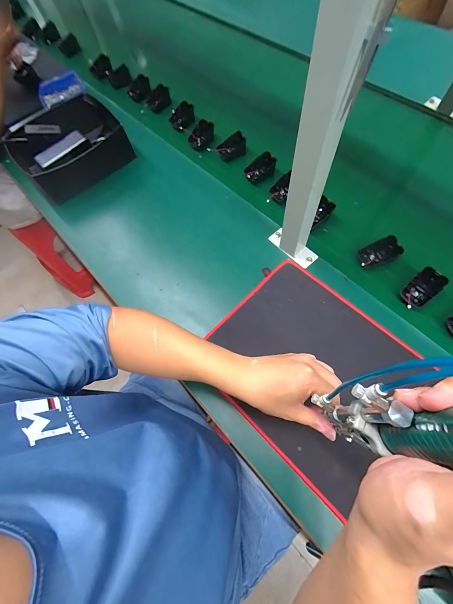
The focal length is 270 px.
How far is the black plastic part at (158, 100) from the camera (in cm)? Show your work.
Edges: (147, 107), (169, 89)
True size ≈ 7.7 cm
Size in the image = sqrt((169 - 147)^2 + (107 - 89)^2) = 28 px
Depth = focal length * true size / size in the image = 270 * 7.7 / 28 = 74.2 cm
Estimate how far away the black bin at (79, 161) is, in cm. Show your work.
Edges: (25, 174), (116, 118)
True size ≈ 25.4 cm
Size in the image = sqrt((116 - 25)^2 + (174 - 118)^2) = 107 px
Depth = focal length * true size / size in the image = 270 * 25.4 / 107 = 64.1 cm
